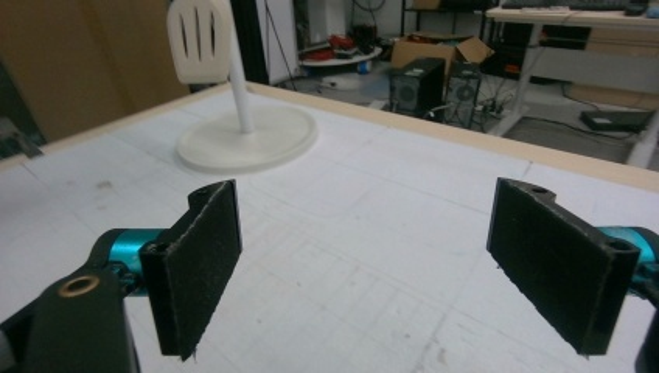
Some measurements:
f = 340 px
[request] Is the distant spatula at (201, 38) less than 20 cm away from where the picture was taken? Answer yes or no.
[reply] no
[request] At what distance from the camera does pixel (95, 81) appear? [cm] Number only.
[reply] 164.8
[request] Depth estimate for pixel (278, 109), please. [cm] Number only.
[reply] 57.4
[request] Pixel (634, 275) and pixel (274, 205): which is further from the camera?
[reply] pixel (274, 205)
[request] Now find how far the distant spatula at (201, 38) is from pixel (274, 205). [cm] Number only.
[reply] 21.4
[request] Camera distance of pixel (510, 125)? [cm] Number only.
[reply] 184.3
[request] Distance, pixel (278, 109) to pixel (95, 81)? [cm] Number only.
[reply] 155.9
